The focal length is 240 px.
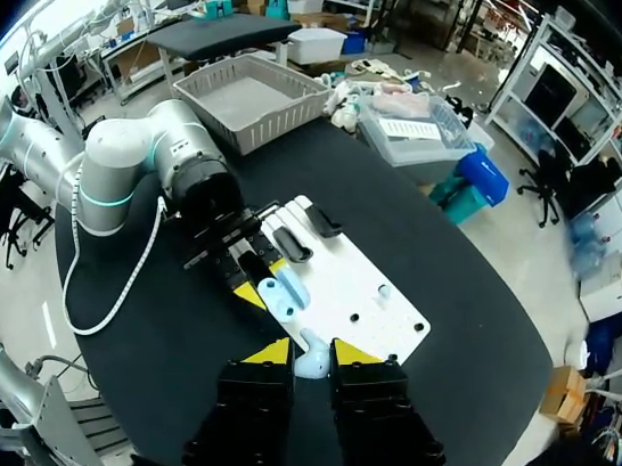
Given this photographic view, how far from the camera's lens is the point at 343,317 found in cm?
31.1

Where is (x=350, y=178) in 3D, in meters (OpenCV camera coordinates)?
(0.073, -0.103, 0.437)

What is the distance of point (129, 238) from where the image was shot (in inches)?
13.83

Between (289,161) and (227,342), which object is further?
(289,161)

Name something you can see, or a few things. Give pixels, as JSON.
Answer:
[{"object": "small pale earbud", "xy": [311, 362]}]

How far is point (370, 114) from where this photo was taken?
61.1cm

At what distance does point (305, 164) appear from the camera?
0.444m

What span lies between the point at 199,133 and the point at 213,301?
0.780ft

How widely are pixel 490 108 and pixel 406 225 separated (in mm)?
3288

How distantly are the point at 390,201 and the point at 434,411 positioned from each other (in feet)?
1.215

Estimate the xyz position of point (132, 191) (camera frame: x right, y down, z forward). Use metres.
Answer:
(-0.260, -0.065, 0.278)

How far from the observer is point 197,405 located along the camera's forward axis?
0.805ft

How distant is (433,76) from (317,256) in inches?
137.74

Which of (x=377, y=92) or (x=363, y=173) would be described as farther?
(x=377, y=92)

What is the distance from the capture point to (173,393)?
247mm

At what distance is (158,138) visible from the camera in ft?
0.881

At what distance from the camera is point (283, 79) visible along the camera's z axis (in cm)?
52.7

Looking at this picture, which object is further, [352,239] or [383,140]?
[383,140]
